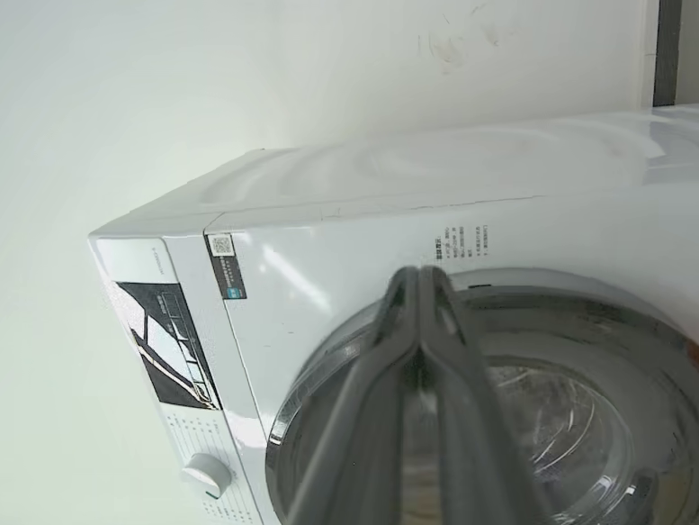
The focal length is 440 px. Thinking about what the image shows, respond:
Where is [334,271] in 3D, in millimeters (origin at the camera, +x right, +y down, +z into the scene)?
(-14, 8, 406)

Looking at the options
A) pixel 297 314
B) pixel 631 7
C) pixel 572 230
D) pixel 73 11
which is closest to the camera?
pixel 572 230

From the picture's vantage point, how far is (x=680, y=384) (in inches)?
14.13

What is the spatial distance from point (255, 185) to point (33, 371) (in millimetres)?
1094

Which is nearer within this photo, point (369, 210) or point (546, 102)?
point (369, 210)

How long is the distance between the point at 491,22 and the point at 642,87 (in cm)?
33.9

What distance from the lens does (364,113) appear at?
921mm

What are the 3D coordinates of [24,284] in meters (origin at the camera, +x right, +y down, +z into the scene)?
(-0.800, 0.053, 1.198)

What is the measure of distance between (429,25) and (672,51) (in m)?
0.484

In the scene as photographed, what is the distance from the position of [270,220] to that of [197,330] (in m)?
0.143

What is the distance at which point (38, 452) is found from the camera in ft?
4.689

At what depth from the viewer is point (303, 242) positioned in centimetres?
40.1

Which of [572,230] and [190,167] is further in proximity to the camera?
[190,167]

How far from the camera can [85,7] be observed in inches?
36.44

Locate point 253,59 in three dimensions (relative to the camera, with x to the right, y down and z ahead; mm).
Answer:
(-193, -408, 918)

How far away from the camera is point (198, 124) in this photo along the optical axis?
3.228ft

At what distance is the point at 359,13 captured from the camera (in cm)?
85.3

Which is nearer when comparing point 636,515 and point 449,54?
point 636,515

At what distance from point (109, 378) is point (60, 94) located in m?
0.726

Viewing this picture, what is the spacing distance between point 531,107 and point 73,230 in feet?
3.515

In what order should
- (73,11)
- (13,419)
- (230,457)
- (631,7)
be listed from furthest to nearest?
(13,419)
(73,11)
(631,7)
(230,457)

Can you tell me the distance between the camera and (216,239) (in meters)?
0.418

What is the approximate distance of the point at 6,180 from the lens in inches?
43.10
